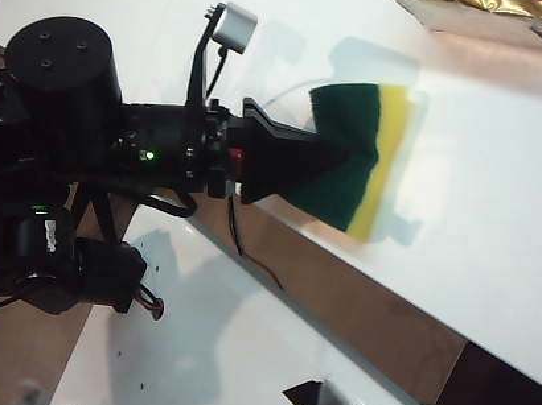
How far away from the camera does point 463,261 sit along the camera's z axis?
356 mm

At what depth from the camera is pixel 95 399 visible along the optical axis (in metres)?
0.605

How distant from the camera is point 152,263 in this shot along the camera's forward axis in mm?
581

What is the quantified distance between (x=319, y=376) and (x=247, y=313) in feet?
0.277

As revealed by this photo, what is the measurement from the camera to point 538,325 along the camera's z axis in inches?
12.66

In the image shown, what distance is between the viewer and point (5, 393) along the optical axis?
260.1 centimetres

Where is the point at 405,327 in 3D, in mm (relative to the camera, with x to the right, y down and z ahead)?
(280, 261, 1300)

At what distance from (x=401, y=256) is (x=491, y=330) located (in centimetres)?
6.9

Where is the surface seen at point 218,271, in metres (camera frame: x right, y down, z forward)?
(-0.044, 0.058, 0.513)

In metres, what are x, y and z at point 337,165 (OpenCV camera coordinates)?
(0.046, -0.026, 0.418)

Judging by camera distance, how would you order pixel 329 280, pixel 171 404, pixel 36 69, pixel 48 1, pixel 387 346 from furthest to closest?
pixel 329 280 → pixel 387 346 → pixel 48 1 → pixel 171 404 → pixel 36 69

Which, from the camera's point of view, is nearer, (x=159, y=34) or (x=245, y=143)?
(x=245, y=143)

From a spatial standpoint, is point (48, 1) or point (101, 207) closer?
point (48, 1)

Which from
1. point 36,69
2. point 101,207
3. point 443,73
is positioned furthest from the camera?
point 101,207

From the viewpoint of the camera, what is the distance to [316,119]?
1.453 feet

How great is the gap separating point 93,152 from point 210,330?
0.661 ft

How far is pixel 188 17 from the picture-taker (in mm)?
620

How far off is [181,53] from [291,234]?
101.1cm

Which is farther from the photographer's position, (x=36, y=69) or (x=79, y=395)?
(x=79, y=395)

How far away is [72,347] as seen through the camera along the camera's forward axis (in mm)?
2267

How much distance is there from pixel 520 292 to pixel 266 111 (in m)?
0.252

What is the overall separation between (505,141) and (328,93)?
0.131m

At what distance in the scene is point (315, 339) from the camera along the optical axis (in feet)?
1.408
